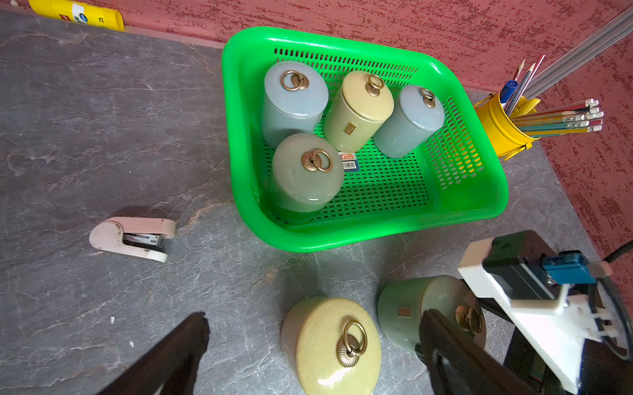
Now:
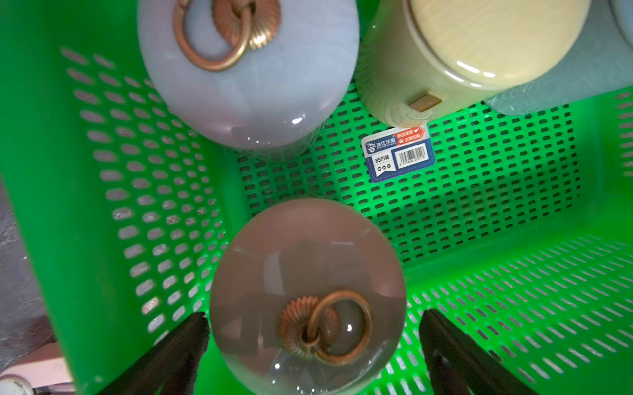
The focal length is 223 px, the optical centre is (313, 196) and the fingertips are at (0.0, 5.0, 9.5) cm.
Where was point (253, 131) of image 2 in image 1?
[295, 112]
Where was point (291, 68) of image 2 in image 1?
[309, 97]
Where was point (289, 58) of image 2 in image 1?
[309, 94]
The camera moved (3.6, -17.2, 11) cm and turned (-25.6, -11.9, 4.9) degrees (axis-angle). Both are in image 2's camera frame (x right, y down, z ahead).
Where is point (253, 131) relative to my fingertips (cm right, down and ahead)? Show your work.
In image 1: (295, 112)
Lens distortion: small, but non-square pixels can throw off triangulation
Depth ≈ 8.1 cm
Right of the camera ≈ -2.2 cm
Down from the camera ≈ -2.2 cm
From the fingertips = (right, down, depth) - fingertips = (-2.2, -2.2, 8.1) - (0.0, 5.0, 9.5) = (-2.2, -7.2, -1.4) cm
Between the fingers? no
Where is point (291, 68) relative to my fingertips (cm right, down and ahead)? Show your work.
In image 1: (309, 97)
Lens distortion: small, but non-square pixels can throw off triangulation
Depth ≈ 7.6 cm
Right of the camera ≈ -0.7 cm
Down from the camera ≈ -4.1 cm
From the fingertips = (right, down, depth) - fingertips = (-0.7, -4.1, 7.6) - (0.0, 5.0, 9.5) = (-0.7, -9.1, -1.9) cm
Between the fingers? no
